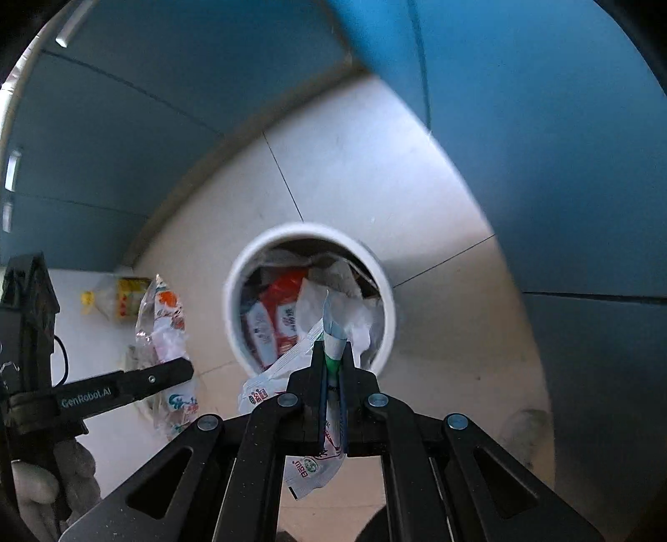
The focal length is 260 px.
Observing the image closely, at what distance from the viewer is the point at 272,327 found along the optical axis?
1.143 feet

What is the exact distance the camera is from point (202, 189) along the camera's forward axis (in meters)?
0.714

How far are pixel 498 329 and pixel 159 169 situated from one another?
3.004 feet

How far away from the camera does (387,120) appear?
514mm

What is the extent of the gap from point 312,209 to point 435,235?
28.0 centimetres

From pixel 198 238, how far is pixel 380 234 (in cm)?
54.9

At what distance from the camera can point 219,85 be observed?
409 mm

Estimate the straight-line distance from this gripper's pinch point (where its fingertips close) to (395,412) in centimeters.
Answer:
5.9

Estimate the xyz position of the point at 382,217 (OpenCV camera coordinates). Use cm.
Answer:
(10.4, -13.9, 52.3)

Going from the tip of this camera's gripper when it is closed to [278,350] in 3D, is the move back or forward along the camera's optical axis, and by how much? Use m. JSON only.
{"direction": "forward", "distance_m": 0.217}

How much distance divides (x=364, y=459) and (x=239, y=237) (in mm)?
658

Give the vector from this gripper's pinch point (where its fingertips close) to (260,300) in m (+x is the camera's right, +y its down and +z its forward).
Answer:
(-0.103, -0.013, 0.223)

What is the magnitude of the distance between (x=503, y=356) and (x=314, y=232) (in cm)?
45.0

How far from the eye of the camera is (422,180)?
0.492 meters

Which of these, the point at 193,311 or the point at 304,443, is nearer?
the point at 304,443

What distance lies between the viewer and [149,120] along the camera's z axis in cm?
38.1

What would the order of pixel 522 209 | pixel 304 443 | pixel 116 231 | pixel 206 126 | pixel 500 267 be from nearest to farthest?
pixel 304 443 → pixel 522 209 → pixel 500 267 → pixel 206 126 → pixel 116 231

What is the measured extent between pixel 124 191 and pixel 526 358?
1.085 metres

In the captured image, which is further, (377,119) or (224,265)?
(224,265)

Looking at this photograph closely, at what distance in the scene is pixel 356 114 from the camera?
1.775 feet

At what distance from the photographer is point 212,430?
0.206 feet

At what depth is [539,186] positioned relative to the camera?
0.195 metres

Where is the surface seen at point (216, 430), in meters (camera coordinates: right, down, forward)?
(-0.035, 0.045, 0.064)

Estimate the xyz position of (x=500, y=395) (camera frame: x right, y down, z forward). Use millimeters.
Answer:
(358, 237, 425)

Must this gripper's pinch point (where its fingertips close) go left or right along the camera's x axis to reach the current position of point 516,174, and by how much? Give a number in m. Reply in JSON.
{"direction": "right", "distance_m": 0.219}

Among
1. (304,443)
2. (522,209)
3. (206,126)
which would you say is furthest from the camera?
(206,126)

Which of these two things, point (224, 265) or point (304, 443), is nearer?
point (304, 443)
